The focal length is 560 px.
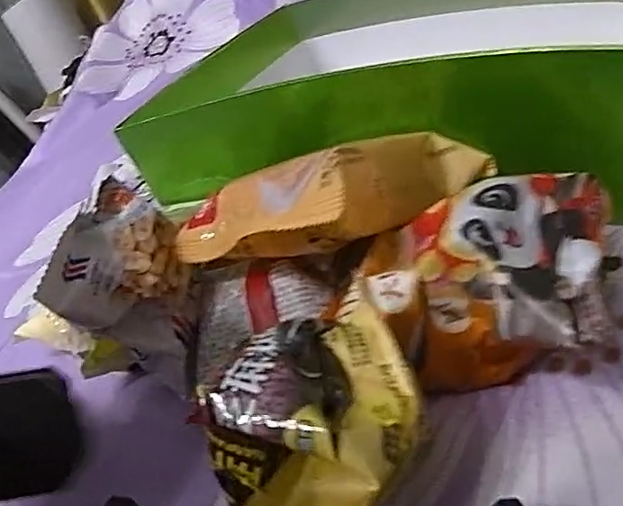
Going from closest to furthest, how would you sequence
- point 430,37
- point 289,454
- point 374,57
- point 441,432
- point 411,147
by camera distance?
point 289,454
point 441,432
point 411,147
point 430,37
point 374,57

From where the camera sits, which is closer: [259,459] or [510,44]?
[259,459]

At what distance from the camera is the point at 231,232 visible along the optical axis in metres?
0.179

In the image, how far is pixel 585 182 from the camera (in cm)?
15.5

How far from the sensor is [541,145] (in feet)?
0.601

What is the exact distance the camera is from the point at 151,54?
0.740m

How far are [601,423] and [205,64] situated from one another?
0.313 m

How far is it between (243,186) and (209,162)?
0.332ft

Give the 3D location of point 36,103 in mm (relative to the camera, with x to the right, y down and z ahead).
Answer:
(-823, -488, 1497)

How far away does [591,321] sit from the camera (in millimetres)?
110

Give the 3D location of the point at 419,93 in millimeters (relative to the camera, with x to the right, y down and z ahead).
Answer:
(39, -60, 194)

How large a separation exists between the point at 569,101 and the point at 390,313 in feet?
0.316

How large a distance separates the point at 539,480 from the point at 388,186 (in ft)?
0.311

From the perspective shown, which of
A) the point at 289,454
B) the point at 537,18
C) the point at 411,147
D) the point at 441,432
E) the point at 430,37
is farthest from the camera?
the point at 430,37

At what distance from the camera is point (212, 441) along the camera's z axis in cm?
11.5

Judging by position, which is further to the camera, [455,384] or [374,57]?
[374,57]

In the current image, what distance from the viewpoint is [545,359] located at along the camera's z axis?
0.151m

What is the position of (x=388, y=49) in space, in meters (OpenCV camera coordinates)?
(0.056, -0.156, 0.396)

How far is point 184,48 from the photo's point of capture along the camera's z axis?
728 millimetres

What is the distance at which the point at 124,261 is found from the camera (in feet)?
0.591

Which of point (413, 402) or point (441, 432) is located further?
point (441, 432)

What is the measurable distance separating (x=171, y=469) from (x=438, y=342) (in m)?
0.098

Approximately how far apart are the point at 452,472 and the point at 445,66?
132mm
